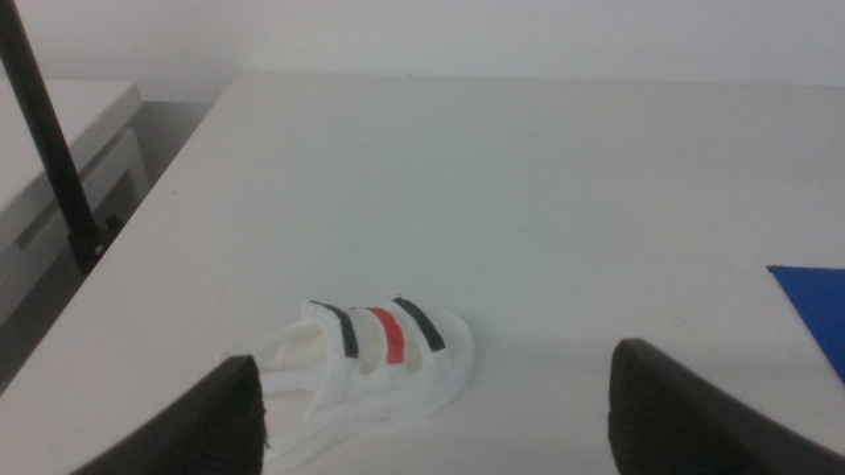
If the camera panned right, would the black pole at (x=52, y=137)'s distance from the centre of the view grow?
Yes

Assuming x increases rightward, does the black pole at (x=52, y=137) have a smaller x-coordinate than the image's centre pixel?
Yes

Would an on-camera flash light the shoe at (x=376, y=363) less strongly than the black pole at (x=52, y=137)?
No

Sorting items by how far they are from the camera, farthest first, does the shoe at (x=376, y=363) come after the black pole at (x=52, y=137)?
Yes

